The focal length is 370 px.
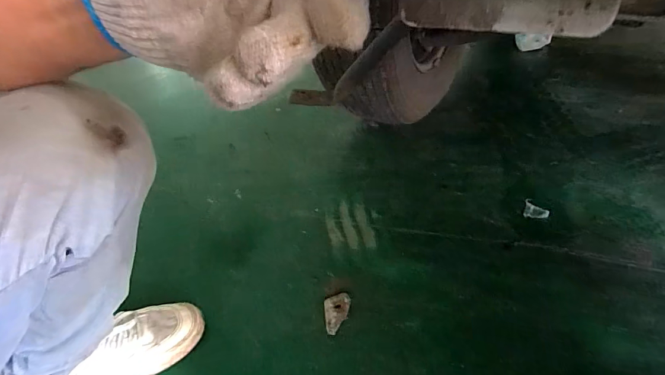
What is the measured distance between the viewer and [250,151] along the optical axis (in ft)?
3.426

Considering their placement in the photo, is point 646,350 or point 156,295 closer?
point 646,350

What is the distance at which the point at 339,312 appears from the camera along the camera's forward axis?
0.605m

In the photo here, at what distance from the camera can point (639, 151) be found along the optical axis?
33.44 inches

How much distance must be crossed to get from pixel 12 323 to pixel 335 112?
0.902 meters

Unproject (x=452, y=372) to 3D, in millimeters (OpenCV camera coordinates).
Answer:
(169, 260, 521)

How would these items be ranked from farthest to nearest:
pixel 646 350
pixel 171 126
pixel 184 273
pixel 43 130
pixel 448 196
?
pixel 171 126 → pixel 448 196 → pixel 184 273 → pixel 646 350 → pixel 43 130

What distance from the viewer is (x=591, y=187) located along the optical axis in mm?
776

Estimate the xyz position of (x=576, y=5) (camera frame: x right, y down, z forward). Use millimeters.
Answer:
(97, -72, 147)

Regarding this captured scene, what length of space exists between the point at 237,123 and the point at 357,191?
20.65 inches

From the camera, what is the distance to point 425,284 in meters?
0.643

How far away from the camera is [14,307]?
325 mm

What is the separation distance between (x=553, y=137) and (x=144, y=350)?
99.3 cm

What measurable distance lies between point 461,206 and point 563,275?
0.729 feet

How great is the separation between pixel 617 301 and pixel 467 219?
10.47 inches

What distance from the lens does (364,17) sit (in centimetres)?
15.7

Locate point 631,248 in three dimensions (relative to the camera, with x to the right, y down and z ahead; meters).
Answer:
(0.521, 0.107, 0.645)

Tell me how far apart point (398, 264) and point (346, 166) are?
0.331 meters

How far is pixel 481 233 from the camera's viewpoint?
2.327 ft

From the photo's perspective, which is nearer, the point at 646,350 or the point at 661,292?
the point at 646,350

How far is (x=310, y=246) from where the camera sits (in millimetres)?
740

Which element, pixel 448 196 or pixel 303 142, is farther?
pixel 303 142

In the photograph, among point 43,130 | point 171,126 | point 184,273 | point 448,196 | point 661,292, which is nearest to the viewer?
point 43,130
